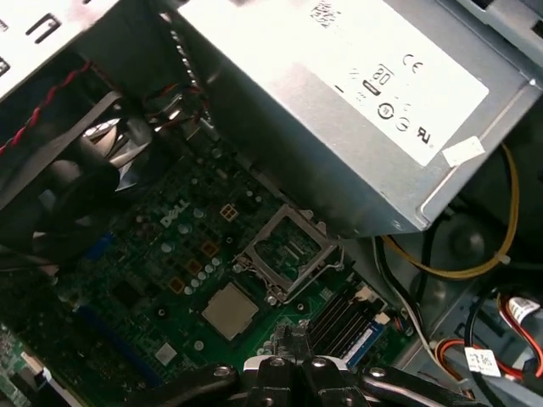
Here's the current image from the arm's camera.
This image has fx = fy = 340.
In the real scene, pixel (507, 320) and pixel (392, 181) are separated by 15.1 cm, point to point.
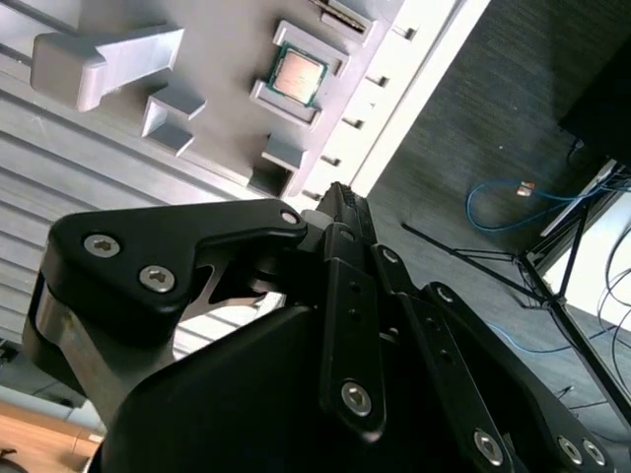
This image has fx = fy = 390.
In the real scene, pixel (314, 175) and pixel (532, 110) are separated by 104.9 cm, point to point.
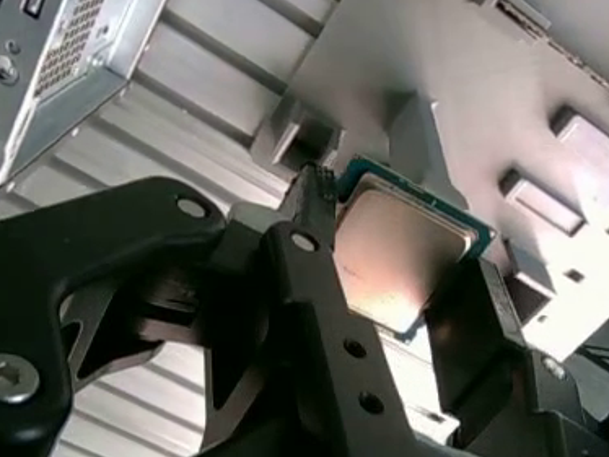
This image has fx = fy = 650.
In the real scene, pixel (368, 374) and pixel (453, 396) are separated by 5.3 cm, point to point.
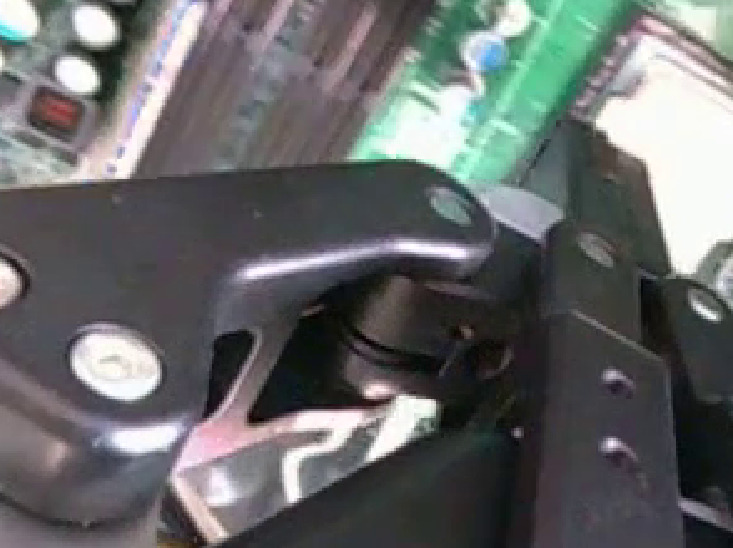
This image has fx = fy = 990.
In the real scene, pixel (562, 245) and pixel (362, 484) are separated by 4.8 cm, point to point.
